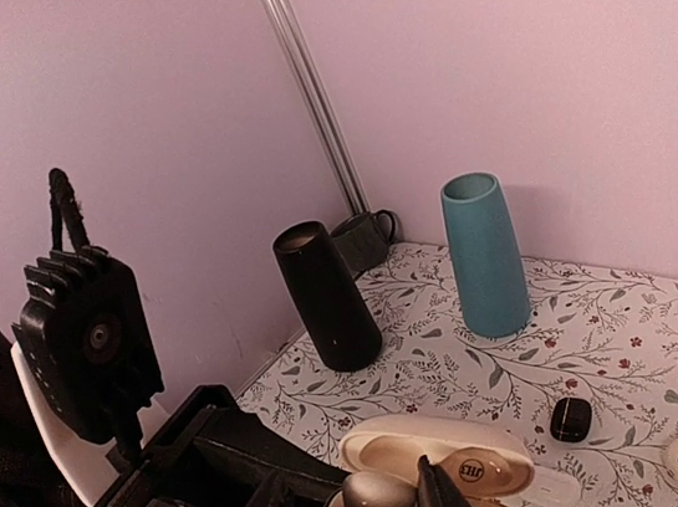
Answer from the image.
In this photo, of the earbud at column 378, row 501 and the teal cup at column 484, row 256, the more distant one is the teal cup.
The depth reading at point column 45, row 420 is 10.6cm.
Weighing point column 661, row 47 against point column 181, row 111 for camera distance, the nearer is point column 661, row 47.
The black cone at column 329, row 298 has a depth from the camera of 54.4cm.
